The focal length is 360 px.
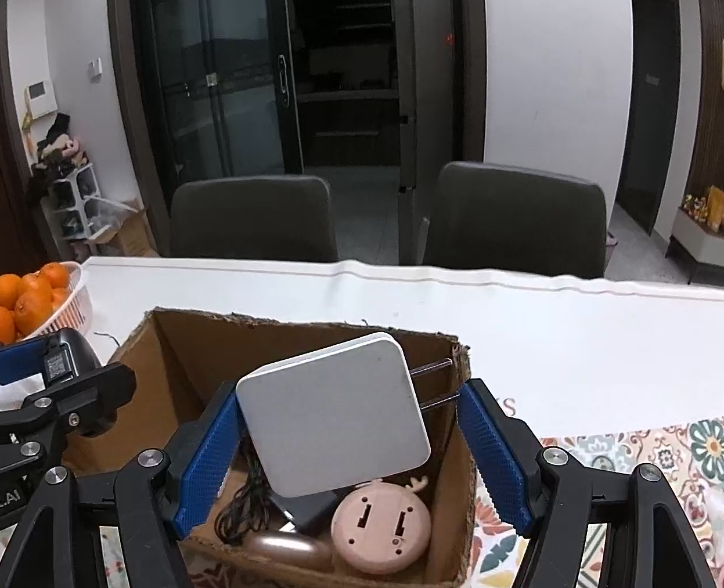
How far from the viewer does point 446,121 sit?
131.5cm

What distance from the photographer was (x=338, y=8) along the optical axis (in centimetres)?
238.4

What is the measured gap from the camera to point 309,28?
251.5cm

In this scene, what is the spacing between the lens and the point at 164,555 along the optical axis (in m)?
0.044

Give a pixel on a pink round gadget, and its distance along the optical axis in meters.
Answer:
[381, 525], 0.208 meters

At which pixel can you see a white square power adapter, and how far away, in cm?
(331, 410), 10.3 cm

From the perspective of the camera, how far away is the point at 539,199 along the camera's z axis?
2.043ft

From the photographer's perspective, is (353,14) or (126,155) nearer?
(126,155)

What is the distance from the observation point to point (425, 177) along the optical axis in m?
1.498

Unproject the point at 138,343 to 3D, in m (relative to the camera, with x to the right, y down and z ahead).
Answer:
(-0.165, 0.037, 0.226)

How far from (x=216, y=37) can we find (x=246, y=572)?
5.380 feet

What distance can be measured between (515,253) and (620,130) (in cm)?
92.6

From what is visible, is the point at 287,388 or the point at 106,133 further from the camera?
the point at 106,133

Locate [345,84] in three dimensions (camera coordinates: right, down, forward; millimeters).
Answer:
(-138, -1873, 2810)

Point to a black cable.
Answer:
[237,516]

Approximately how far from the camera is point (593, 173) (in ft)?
3.662

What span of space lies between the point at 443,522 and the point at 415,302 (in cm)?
32.8

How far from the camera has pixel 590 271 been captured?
2.032ft

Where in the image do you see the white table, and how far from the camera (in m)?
[577,332], 0.412 m

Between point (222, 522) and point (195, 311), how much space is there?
17.1 centimetres

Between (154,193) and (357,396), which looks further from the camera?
(154,193)
